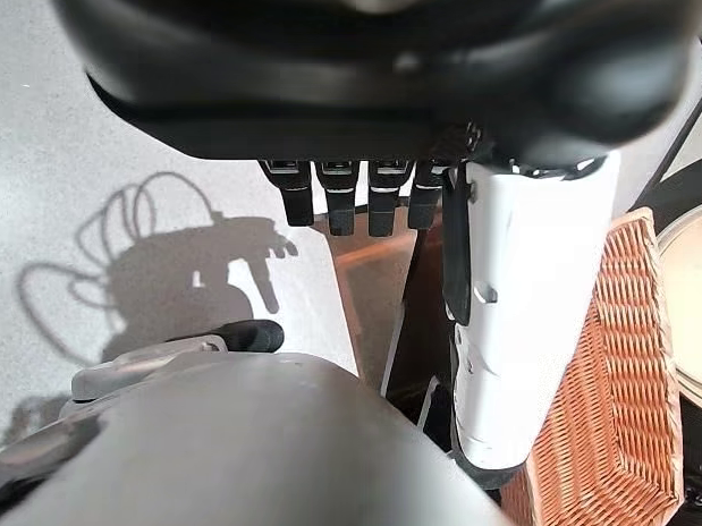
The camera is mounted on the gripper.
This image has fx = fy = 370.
Pick the nearer of the surface at (42, 341) and the surface at (675, 452).
the surface at (675, 452)

Pick the nearer of the surface at (199, 167) and the surface at (329, 293).
the surface at (199, 167)

What's the distance between the surface at (199, 167) and the surface at (329, 293)? Give it in centimetres. Say it as you would aloud.
thirty-four centimetres

What's the spatial distance between the surface at (228, 183) and the surface at (41, 265)? Give it in centimetres. Say it as you would aloud.
thirty-two centimetres

